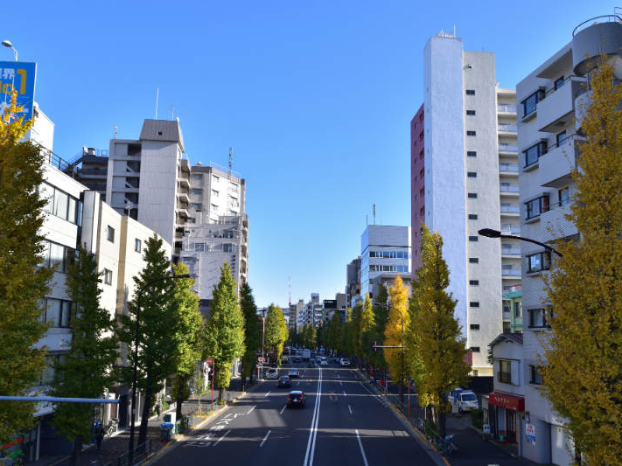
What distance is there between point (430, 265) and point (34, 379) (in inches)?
914

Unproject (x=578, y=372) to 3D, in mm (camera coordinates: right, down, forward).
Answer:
(7088, 3684, 13244)

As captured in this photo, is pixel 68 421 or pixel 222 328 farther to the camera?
pixel 222 328

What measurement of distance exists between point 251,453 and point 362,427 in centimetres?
1073

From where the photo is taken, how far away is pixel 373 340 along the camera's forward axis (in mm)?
61303

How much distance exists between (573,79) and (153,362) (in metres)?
27.0

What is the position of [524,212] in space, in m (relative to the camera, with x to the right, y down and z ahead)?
(12.54, -1.23, 29.40)

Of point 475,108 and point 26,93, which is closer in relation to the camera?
point 26,93

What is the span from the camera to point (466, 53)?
6274 cm

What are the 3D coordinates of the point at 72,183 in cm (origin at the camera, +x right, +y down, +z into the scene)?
(-1420, -296, 2990)

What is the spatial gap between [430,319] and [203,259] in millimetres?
48754

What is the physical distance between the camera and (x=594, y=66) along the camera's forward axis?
22.2 meters

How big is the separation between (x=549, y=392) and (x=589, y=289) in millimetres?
3429

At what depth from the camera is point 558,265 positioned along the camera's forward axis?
1498 cm

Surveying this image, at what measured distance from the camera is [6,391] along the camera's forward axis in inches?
577

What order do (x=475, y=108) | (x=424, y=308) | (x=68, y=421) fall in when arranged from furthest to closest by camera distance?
(x=475, y=108) → (x=424, y=308) → (x=68, y=421)

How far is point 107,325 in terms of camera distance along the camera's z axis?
80.3ft

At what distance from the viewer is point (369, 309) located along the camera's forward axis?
7352 centimetres

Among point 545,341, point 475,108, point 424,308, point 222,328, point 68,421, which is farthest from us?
point 475,108

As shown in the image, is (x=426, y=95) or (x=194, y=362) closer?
(x=194, y=362)

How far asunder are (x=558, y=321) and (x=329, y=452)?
16854 mm

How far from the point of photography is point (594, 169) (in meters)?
14.3

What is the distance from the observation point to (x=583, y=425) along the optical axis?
13.1m
